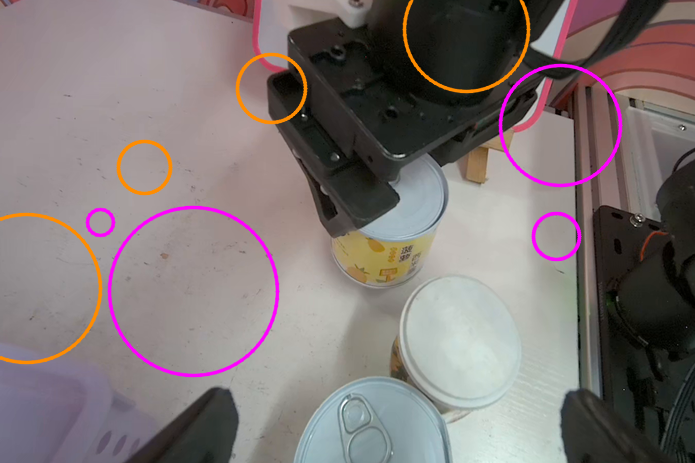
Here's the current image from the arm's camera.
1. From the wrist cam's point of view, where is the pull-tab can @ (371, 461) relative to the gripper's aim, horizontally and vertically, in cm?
left by 1.2, down by 7.7
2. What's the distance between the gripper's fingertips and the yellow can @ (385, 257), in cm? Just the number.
11.4
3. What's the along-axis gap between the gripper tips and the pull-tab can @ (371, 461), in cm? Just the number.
3.0
